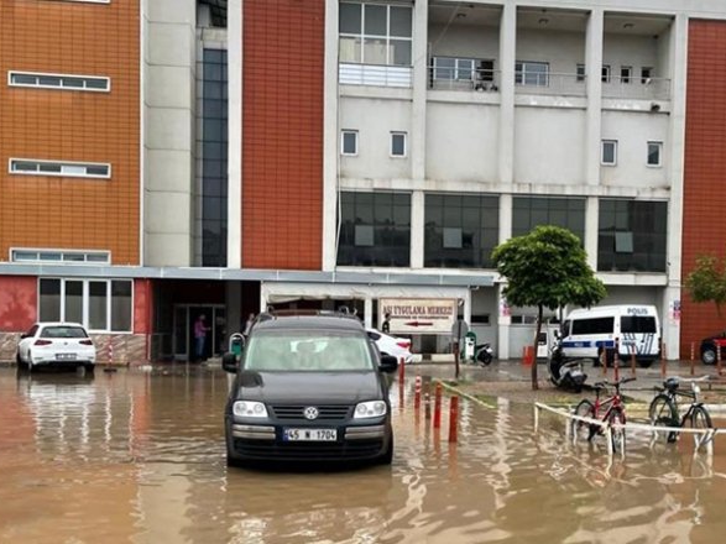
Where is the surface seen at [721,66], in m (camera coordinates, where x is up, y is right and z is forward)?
(8.92, 15.52, 34.85)

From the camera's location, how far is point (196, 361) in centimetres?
3247

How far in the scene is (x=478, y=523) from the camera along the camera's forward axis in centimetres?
699

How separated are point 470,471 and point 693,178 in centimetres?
2943

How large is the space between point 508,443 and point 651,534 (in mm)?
4753

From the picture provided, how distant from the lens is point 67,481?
27.9 feet

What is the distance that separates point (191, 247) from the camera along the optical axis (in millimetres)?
34189

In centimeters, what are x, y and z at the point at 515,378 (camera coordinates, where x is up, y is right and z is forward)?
(-299, 426, 2285)

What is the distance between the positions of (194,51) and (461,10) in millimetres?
11408

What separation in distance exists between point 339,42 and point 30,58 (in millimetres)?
11912

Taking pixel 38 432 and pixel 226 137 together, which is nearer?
pixel 38 432

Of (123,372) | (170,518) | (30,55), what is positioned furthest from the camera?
(30,55)

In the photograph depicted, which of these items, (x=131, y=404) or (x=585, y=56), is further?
(x=585, y=56)

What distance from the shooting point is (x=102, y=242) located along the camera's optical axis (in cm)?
3130

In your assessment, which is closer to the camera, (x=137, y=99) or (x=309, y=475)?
(x=309, y=475)

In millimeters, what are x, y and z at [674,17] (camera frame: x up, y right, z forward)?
(10910, 13371, 34660)

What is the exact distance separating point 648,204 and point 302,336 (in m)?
28.2

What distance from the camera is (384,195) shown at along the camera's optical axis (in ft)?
112

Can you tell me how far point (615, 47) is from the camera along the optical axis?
37077mm

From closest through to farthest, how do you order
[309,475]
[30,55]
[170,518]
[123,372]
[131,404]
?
[170,518] → [309,475] → [131,404] → [123,372] → [30,55]

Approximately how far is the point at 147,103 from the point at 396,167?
10312mm

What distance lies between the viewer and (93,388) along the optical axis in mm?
19308

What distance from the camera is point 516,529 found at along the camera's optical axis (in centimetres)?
681
